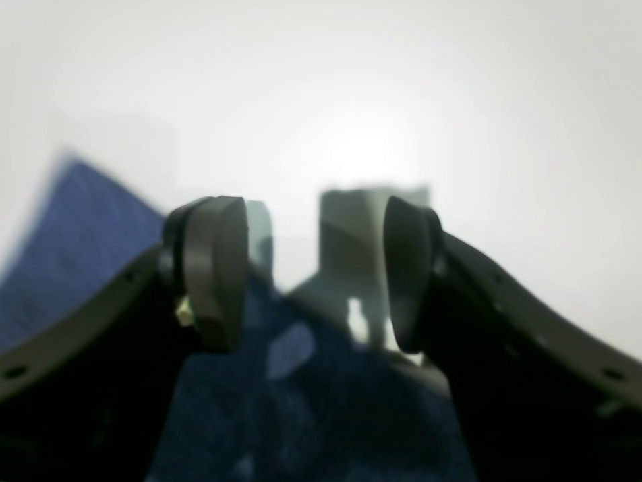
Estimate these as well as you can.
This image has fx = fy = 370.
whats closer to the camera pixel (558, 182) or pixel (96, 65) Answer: pixel (558, 182)
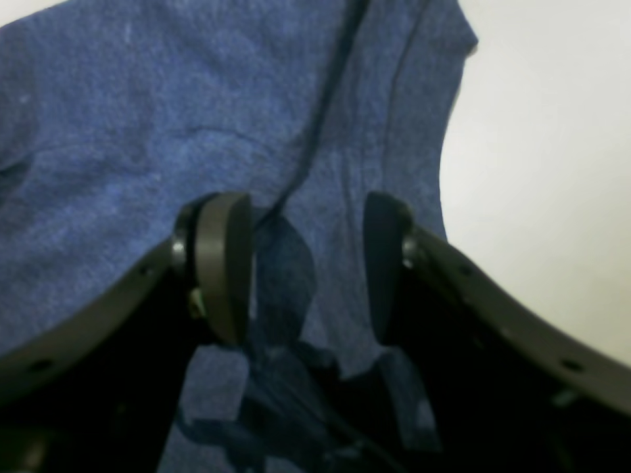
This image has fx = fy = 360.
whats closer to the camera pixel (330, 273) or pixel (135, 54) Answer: pixel (330, 273)
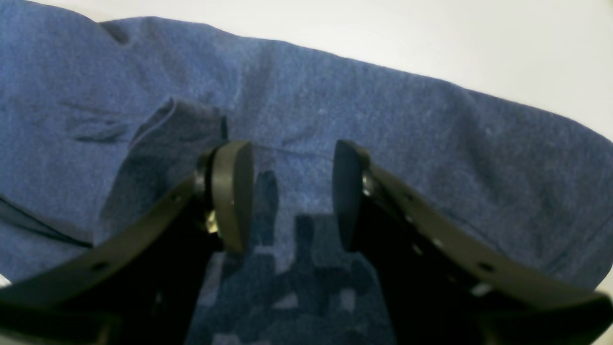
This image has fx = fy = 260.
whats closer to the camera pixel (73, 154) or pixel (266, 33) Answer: pixel (266, 33)
